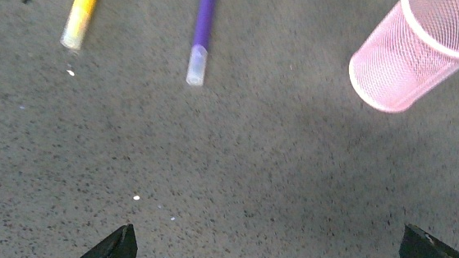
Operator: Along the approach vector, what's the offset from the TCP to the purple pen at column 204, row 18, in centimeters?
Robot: 28.1
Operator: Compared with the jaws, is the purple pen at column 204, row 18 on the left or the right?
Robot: left
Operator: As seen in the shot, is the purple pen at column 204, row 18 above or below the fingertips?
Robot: above
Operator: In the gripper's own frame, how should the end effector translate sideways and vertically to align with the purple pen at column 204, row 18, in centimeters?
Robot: left by 3.8 and up by 3.7
